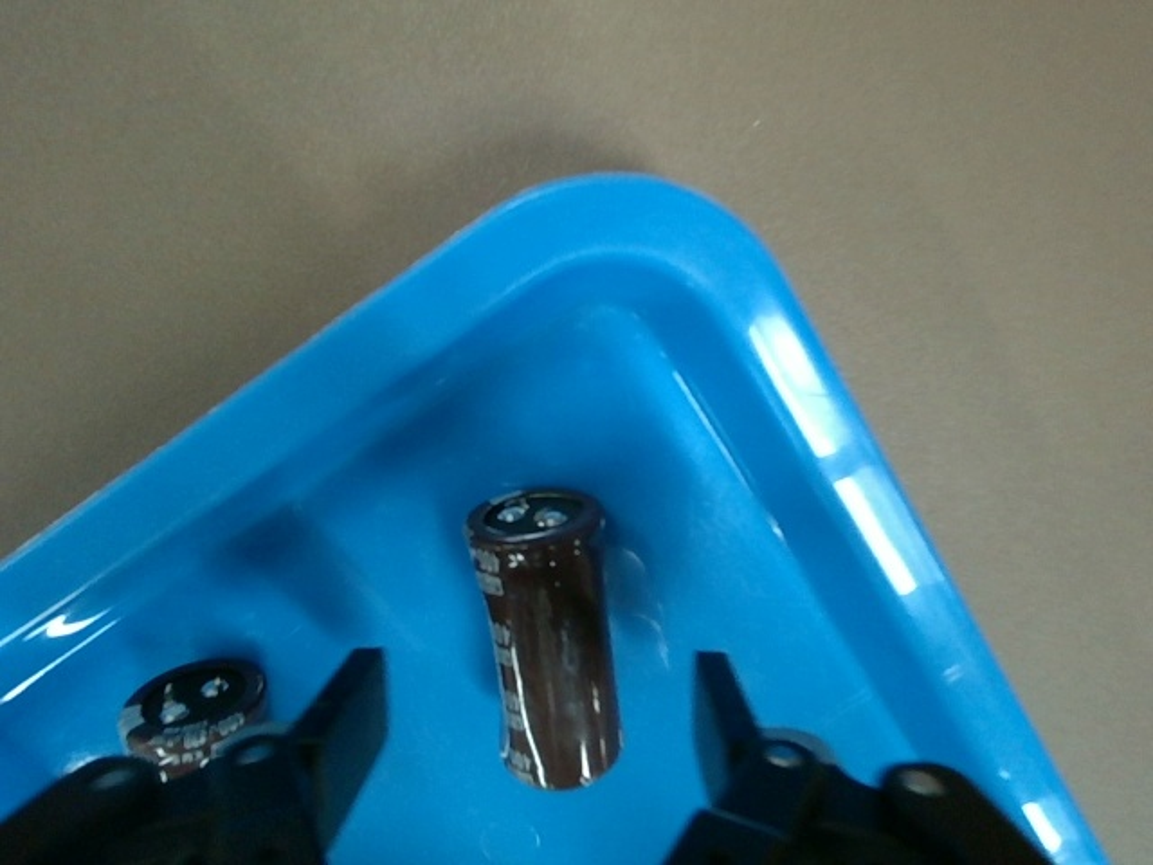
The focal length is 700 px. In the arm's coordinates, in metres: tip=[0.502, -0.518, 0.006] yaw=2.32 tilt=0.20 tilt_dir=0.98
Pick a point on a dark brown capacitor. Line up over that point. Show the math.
Dark brown capacitor: pixel (546, 649)
Spot straight below the gripper: (538, 704)
Error right in the image ~ 0.003 m
Error up in the image ~ 0.024 m
Image right, in the arm's axes = (cos(yaw), sin(yaw)) = (cos(2.32), sin(2.32)) = (-0.681, 0.732)
Image up, in the arm's axes = (-sin(yaw), cos(yaw)) = (-0.732, -0.681)
Move = error right * image right + error up * image up = 0.003 * (-0.681, 0.732) + 0.024 * (-0.732, -0.681) = (-0.020, -0.014) m
Goal = tip + move = (0.502, -0.518) + (-0.020, -0.014) = (0.482, -0.532) m
Distance to move = sqrt((-0.020)**2 + (-0.014)**2) = 0.024 m
Lined up before the move (within 0.02 m)? 0.024 >= 0.02, so no
